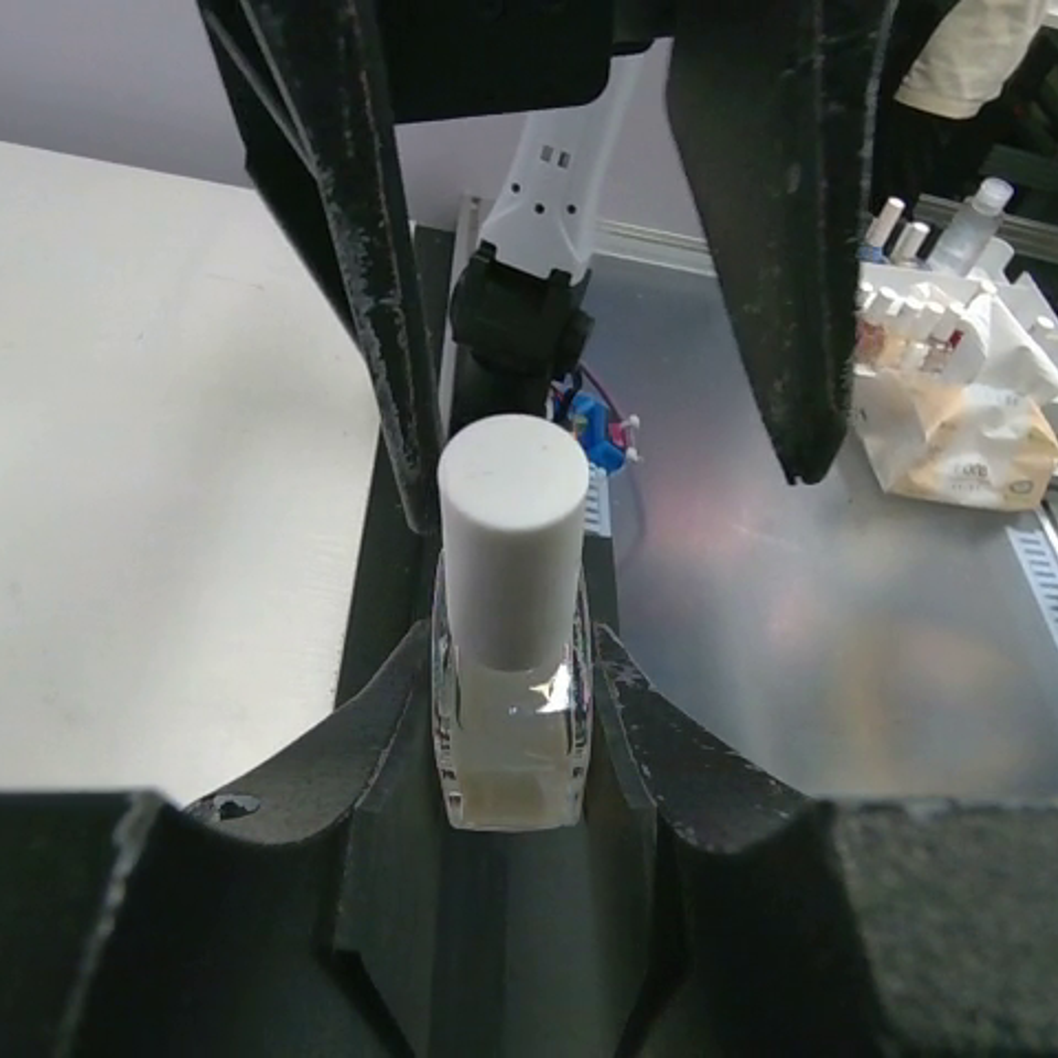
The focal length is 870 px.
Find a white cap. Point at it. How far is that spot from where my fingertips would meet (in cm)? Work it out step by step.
Where the fingertips would meet: at (514, 642), depth ≈ 14.9 cm
White cap: at (512, 474), depth ≈ 9.8 cm
Ahead = object depth - fingertip depth = 9.8 - 14.9 = -5.1 cm
Right of the fingertips ≈ 0.0 cm
Down from the fingertips ≈ -2.5 cm
Straight-line distance = √(ahead² + right² + down²) = √((-5.1)² + 0.0² + (-2.5)²) = 5.7 cm
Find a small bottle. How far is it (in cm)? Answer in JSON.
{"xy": [889, 214], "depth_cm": 82.0}
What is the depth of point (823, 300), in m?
0.104
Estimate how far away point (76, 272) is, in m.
0.650
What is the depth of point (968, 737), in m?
0.564
